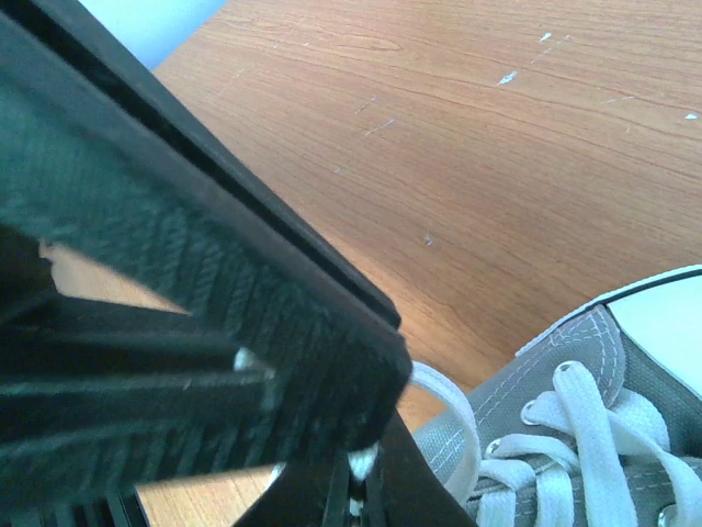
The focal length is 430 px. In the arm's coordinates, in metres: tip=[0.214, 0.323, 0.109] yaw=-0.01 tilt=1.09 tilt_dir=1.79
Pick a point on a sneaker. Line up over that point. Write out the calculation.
Sneaker: at (586, 427)
Going straight down, the gripper lands at: (356, 415)
Error right in the image ≈ 0.048 m
Error up in the image ≈ 0.002 m
Image right, in the arm's axes = (cos(yaw), sin(yaw)) = (cos(-0.01), sin(-0.01)) = (1.000, -0.010)
Image up, in the arm's axes = (-sin(yaw), cos(yaw)) = (0.010, 1.000)
Move = error right * image right + error up * image up = 0.048 * (1.000, -0.010) + 0.002 * (0.010, 1.000) = (0.048, 0.002) m
Goal = tip + move = (0.214, 0.323) + (0.048, 0.002) = (0.262, 0.325) m
Distance to move = sqrt(0.048^2 + 0.002^2) = 0.048 m
Lined up to begin with (within 0.02 m)? 0.048 >= 0.02, so no
